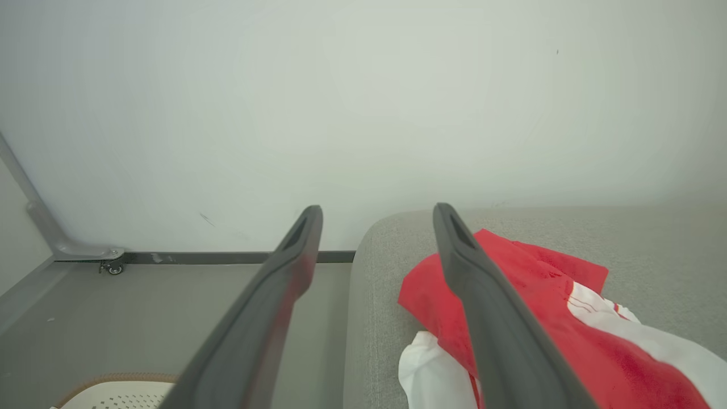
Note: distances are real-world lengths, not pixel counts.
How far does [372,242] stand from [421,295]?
8.47 inches

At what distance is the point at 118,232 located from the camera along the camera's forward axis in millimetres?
874

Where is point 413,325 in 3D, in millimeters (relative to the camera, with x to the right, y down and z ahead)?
(58, 115, 320)

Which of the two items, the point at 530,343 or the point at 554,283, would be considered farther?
the point at 554,283

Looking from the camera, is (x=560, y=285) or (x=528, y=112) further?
(x=528, y=112)

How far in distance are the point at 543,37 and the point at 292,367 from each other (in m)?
0.911

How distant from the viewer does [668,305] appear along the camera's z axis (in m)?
0.312

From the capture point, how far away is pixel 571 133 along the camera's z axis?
68.0 centimetres

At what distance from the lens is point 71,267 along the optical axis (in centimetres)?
90.8

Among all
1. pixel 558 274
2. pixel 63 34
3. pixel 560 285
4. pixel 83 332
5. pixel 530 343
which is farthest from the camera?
pixel 83 332

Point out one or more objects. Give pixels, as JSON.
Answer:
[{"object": "clothing", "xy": [529, 295]}]

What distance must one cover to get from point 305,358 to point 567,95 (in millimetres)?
875

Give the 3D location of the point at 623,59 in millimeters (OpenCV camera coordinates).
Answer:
(569, -364, 579)

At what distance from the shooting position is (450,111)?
0.658 meters

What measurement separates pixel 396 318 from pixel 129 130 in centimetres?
81.2

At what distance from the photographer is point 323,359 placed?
675 mm

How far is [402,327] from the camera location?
0.324 m

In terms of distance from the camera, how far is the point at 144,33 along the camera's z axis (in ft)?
1.874
